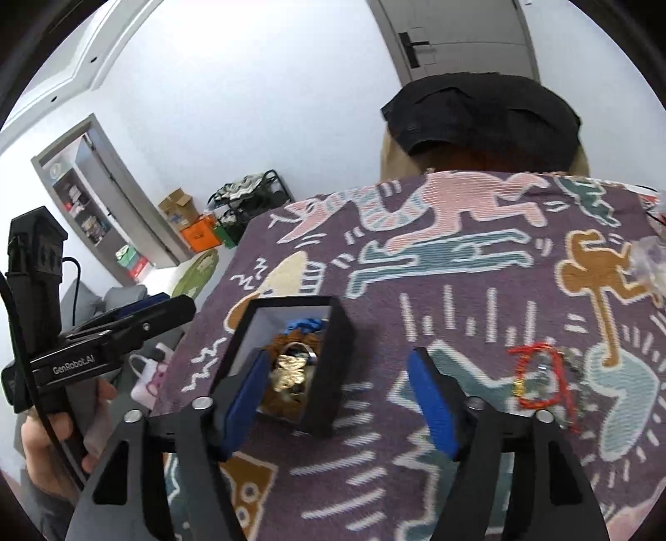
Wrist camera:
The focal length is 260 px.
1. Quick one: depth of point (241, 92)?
It's 126.9 centimetres away.
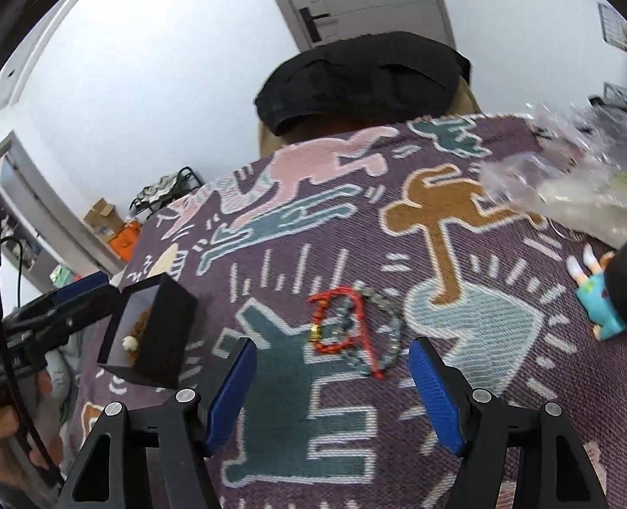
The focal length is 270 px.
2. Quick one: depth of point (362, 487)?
It's 12.4 centimetres away.
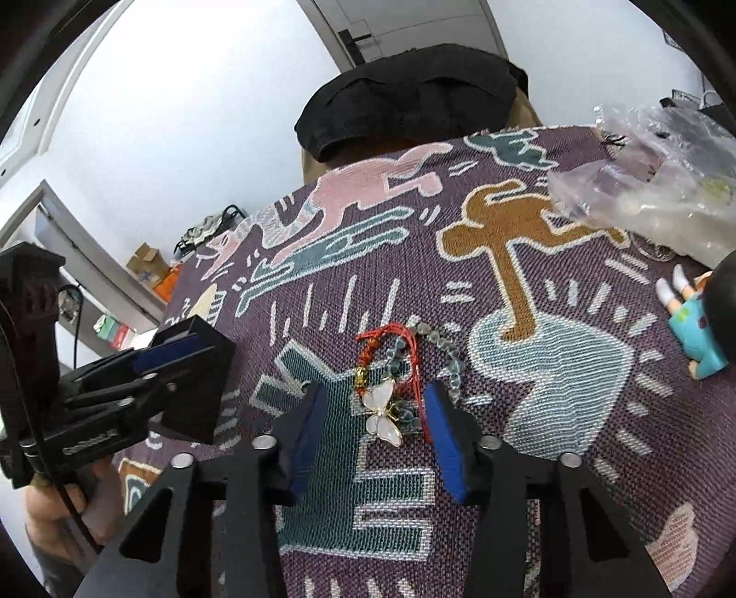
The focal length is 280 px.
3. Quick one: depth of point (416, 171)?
It's 34.1 centimetres away.
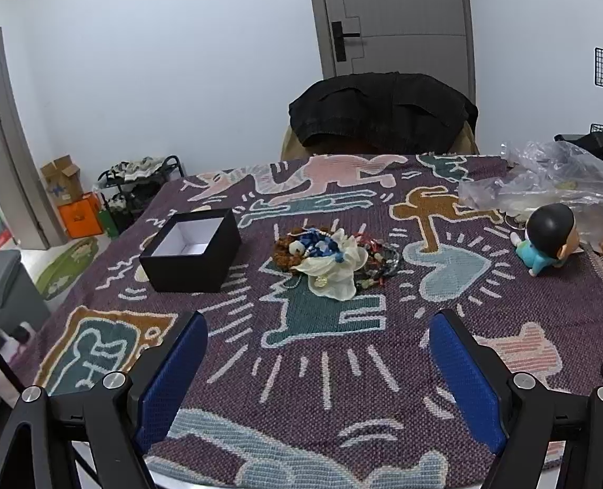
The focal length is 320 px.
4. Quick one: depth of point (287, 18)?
It's 147.6 centimetres away.
